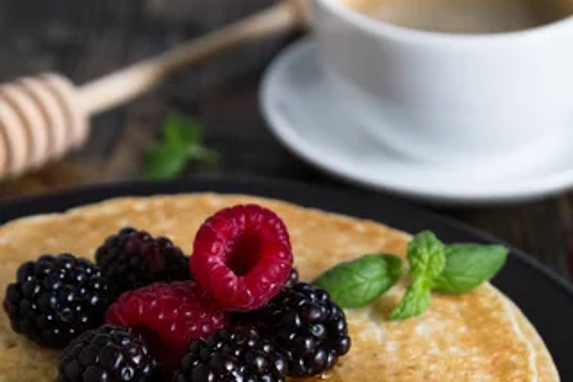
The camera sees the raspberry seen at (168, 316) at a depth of 46.4 centimeters.
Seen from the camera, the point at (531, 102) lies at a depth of 61.2 centimeters.
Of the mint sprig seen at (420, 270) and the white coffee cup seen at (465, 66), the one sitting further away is the white coffee cup.
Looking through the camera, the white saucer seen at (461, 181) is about 62.1 centimeters away.
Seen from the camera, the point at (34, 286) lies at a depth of 47.2 centimeters.
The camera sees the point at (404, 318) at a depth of 49.8 centimeters.
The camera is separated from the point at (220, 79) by 70.6 centimeters.
